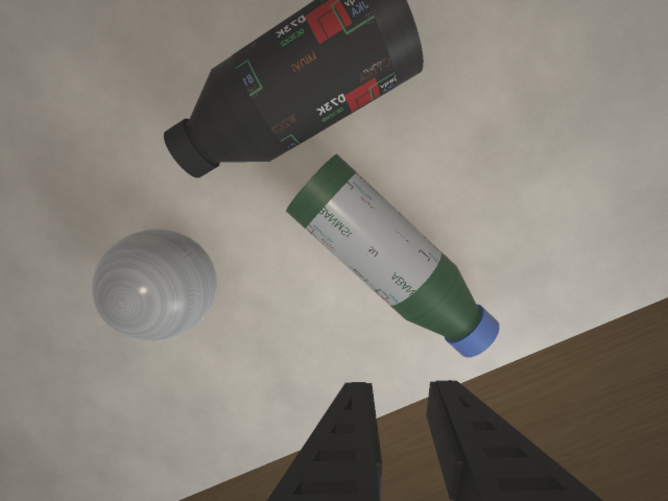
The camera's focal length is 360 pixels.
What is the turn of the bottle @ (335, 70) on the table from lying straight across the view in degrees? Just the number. 29
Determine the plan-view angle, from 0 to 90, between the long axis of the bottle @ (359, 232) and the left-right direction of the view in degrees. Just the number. 42
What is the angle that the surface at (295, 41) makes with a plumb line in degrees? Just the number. 72
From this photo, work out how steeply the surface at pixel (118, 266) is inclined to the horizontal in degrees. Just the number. 36
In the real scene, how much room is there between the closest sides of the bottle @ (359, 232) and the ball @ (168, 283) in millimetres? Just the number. 56
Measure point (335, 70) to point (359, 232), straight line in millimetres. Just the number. 78
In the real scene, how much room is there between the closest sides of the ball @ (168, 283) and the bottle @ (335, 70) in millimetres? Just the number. 35
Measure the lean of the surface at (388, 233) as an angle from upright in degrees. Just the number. 61
